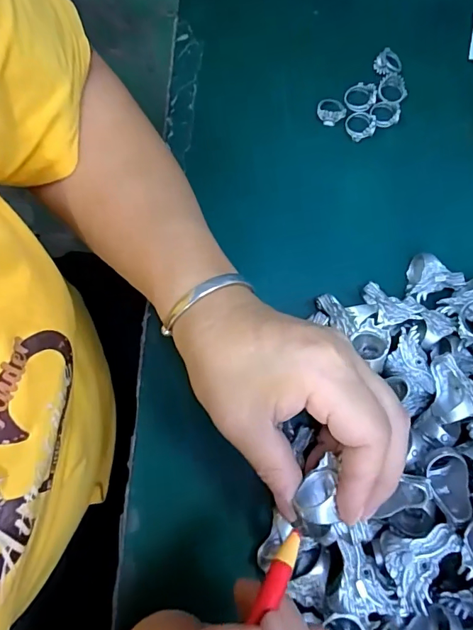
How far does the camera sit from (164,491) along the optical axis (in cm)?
26.5

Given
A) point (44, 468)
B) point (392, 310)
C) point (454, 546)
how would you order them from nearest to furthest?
point (454, 546), point (44, 468), point (392, 310)

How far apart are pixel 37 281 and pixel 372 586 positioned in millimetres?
215

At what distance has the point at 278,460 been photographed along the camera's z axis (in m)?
0.20

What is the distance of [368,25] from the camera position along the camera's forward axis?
32.9 cm

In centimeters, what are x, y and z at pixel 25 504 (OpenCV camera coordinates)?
(-9.4, 8.5, 21.5)

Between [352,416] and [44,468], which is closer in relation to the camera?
[352,416]

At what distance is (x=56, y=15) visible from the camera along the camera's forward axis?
218 mm

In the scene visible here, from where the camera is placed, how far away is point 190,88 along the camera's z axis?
32.1 cm

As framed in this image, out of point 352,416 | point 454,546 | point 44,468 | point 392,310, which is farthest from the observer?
point 392,310

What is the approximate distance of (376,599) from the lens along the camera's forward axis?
0.21 metres

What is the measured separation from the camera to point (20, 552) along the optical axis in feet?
0.71

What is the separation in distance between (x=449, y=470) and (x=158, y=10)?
1464mm

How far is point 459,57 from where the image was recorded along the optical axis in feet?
1.02

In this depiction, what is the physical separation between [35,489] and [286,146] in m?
0.27

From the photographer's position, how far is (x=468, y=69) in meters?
0.31

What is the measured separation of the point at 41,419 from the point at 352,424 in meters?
0.14

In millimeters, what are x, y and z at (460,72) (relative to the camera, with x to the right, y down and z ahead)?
(180, -194, 308)

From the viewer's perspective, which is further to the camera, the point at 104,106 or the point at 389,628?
the point at 104,106

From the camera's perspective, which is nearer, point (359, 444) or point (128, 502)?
point (359, 444)

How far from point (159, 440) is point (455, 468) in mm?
173

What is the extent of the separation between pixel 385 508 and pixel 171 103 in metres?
0.30

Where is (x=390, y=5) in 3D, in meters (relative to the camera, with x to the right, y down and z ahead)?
(0.133, -0.266, 0.332)
